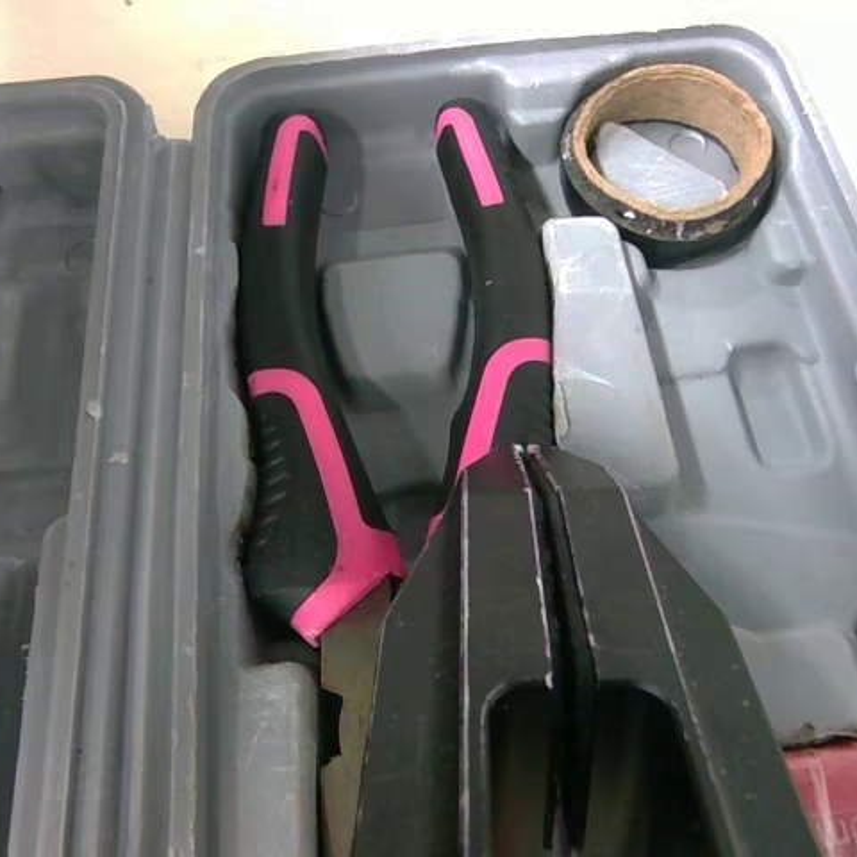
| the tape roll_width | 3.7 cm. |
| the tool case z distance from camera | 8.6 cm. |
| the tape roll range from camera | 13.0 cm. |
